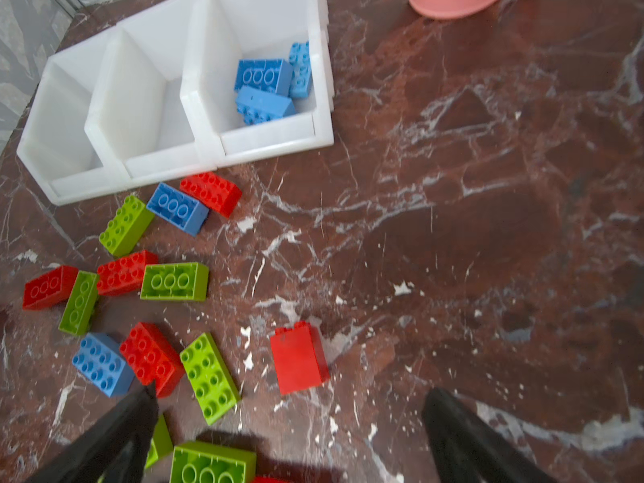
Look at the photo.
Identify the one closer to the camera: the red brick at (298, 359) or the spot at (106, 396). The red brick at (298, 359), it seems.
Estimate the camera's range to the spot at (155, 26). Its depth is about 296 mm.
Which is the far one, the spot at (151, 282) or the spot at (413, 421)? That's the spot at (151, 282).
